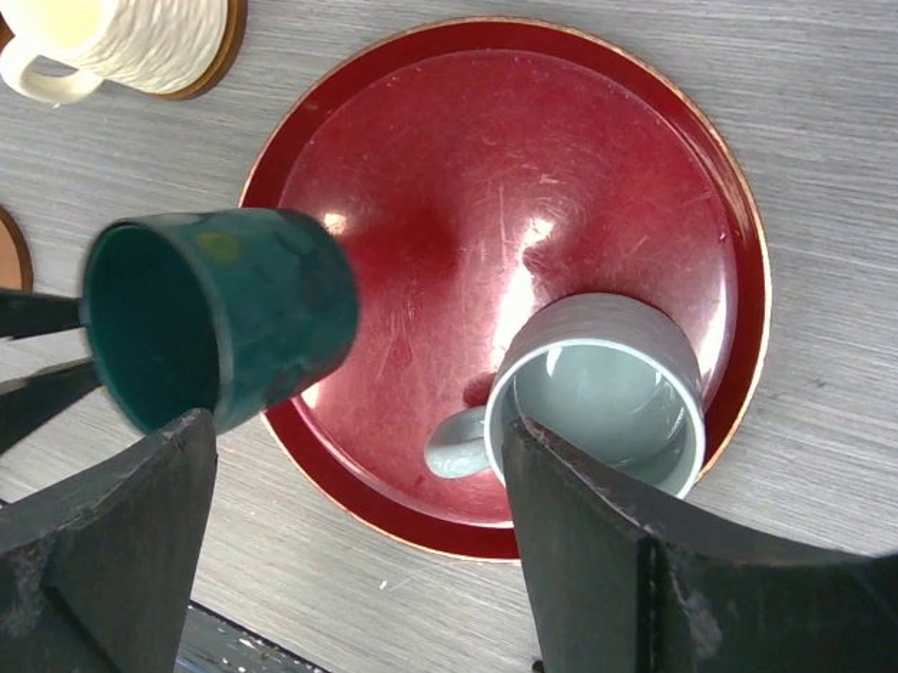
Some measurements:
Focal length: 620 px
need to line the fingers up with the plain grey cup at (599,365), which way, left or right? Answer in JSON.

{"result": "right"}

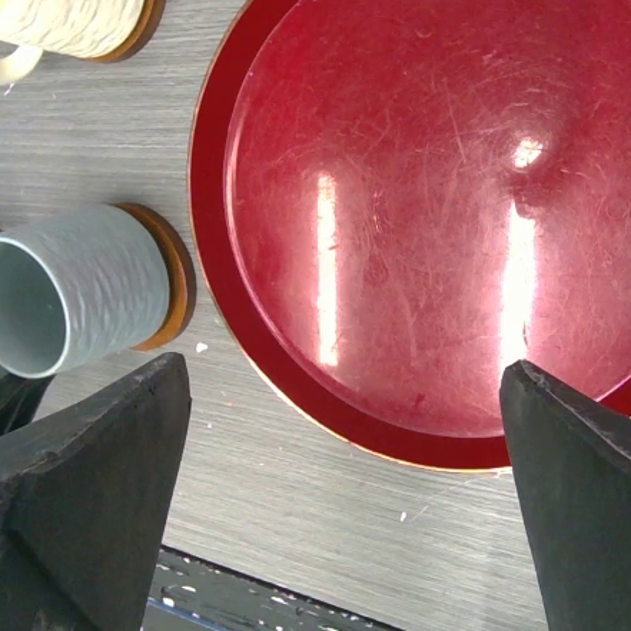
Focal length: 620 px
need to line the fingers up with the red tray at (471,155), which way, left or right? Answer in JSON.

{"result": "right"}

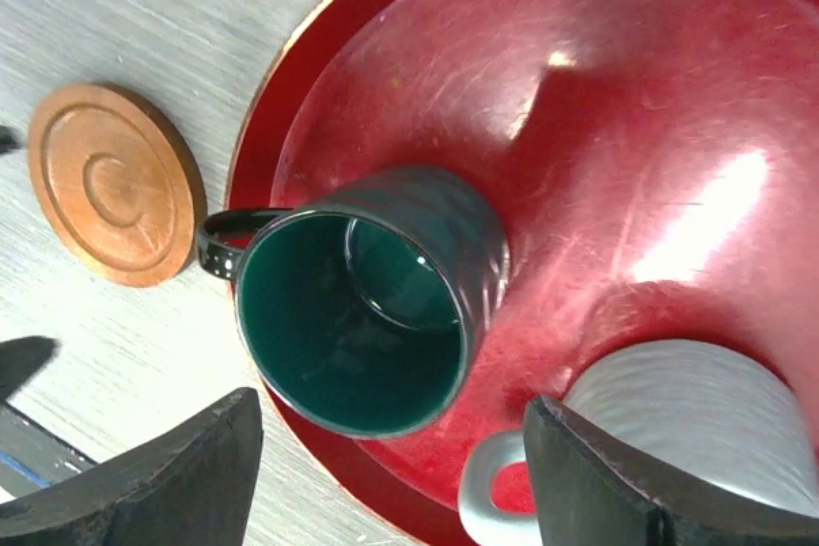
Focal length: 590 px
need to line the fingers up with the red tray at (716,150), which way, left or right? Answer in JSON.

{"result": "right"}

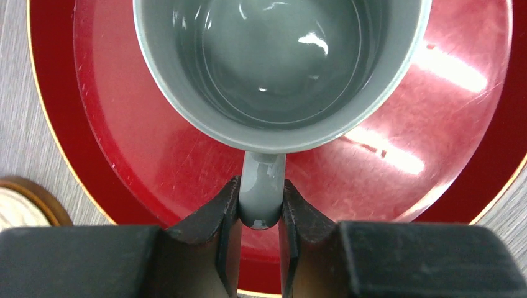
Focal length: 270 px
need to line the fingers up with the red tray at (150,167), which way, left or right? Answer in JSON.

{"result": "left"}

